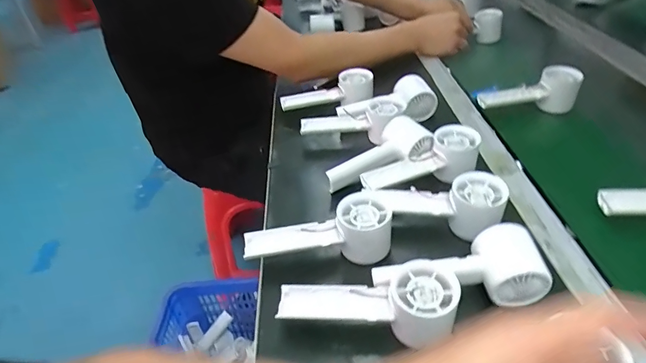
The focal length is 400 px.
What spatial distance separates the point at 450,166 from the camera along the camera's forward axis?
507 mm

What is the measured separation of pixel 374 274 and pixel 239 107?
0.580 metres

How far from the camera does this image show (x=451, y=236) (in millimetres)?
487

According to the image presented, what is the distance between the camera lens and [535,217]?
46.1 centimetres

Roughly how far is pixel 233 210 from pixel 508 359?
998 mm

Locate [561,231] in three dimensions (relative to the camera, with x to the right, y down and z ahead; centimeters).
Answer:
(26.8, 5.6, 44.9)

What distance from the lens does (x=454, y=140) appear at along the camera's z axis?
1.723 ft

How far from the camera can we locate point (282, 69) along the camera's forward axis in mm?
764

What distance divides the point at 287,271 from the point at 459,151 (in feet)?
0.854

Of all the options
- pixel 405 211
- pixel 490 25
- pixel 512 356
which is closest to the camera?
pixel 512 356

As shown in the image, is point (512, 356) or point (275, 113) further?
point (275, 113)

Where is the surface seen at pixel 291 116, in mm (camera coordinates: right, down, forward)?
(-52, -107, 666)

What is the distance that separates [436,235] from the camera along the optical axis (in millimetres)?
491

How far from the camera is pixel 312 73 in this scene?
2.639 feet

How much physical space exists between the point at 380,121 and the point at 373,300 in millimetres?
308

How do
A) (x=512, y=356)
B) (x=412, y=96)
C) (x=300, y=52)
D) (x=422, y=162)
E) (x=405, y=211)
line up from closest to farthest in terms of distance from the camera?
(x=512, y=356), (x=405, y=211), (x=422, y=162), (x=412, y=96), (x=300, y=52)

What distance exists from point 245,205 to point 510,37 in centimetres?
76.3

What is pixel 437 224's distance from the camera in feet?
1.592

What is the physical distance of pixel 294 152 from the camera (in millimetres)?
613

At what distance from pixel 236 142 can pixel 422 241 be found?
0.571 m

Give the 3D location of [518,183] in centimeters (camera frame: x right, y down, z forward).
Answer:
(24.3, 0.3, 49.7)

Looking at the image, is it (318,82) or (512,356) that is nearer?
(512,356)
